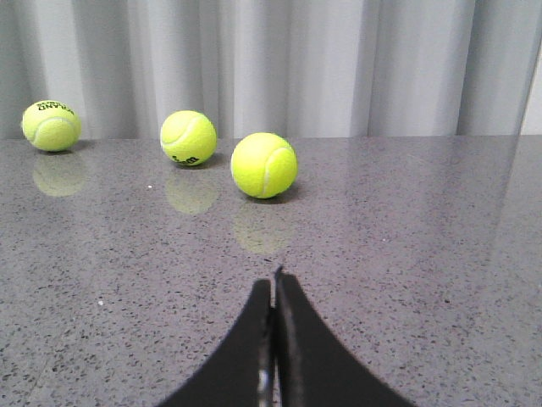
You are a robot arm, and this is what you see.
Of the surface at (235, 125) and the surface at (344, 301), which has the smaller depth? Answer in JSON.

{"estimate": "surface at (344, 301)"}

Estimate the camera's range to the surface at (456, 268). Answer in millimetres. Answer in JSON.

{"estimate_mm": 316}

I want to know how far the surface at (72, 125) is from the camera. Answer in millimetres. Answer in JSON.

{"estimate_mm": 557}

Measure the surface at (235, 125) to the surface at (456, 268), straight line. Answer in millimetres. Answer in JSON.

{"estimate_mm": 434}

Could you estimate how far the surface at (387, 139) is from the camera? Answer in millimetres. Answer in JSON.

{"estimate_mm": 675}

Distance from camera to the surface at (275, 79): does it exceed 410 mm? Answer in JSON.

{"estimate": true}

